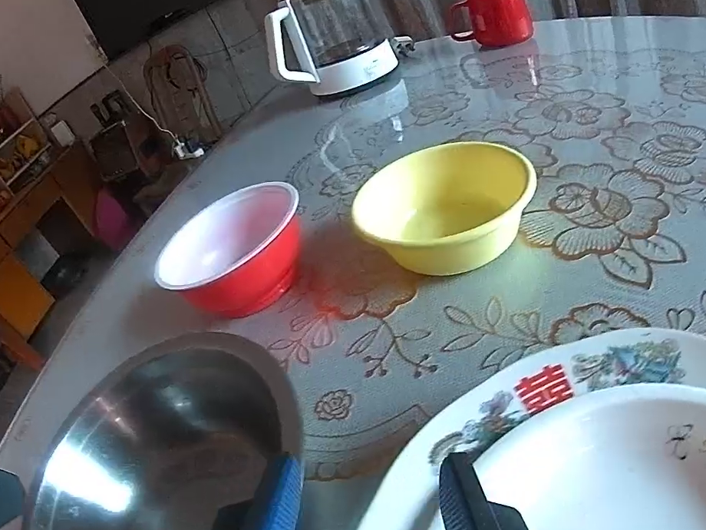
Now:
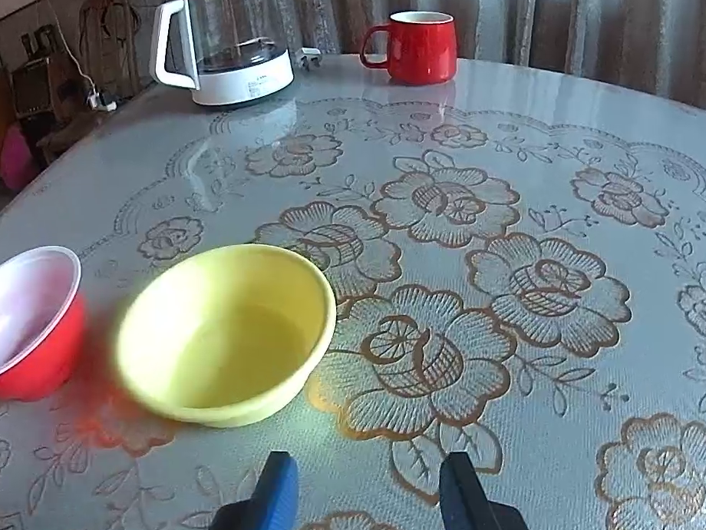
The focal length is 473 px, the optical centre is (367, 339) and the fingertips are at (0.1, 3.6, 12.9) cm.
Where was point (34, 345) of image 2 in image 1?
[264, 244]
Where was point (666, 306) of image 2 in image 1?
out of view
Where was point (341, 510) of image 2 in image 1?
[579, 306]
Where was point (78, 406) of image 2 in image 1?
[310, 299]
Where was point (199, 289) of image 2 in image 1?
[408, 183]
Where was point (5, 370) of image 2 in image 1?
[239, 265]
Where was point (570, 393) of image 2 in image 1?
out of view
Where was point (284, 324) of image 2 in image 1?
[486, 199]
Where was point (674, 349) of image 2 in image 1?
out of view
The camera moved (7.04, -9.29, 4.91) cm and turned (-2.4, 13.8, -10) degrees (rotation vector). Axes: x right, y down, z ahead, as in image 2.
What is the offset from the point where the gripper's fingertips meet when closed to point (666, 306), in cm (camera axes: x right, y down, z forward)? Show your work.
Same point in image 1: out of view, so can't triangulate
Estimated depth ~ 28.1 cm
Right of the camera ~ 20.8 cm
Down from the camera ~ -2.3 cm
From the fingertips = (right, down, depth) - fingertips = (20.8, -2.3, 28.1) - (0.1, 3.6, 12.9) = (20.7, -5.9, 15.2) cm
Is that point where the fingertips would close? no
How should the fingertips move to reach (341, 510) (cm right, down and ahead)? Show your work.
Same point in image 1: (579, 306)
Lens distortion: noticeable, but triangulation still works here
Corrected for the turn = (579, 306) rotated by (2.4, -13.8, 10) degrees = (458, 314)
Shift in y = 314 - 510 = -196 px
Pixels from centre = 314 - 339 = -25 px
Depth = (focal length * move down - pixels from centre * move ahead) / shift = (473 * (-9.29) - (-25) * 4.91) / (-196) = (-4394.17 - (-122.75)) / (-196) = -4271.42 / (-196) = 21.8 cm
Right of the camera ~ -1.3 cm
Down from the camera ~ 8.3 cm
From the fingertips = (right, down, depth) - fingertips = (-1.3, 8.3, 21.8) - (0.1, 3.6, 12.9) = (-1.4, 4.7, 8.9) cm
Is that point where the fingertips would close? no
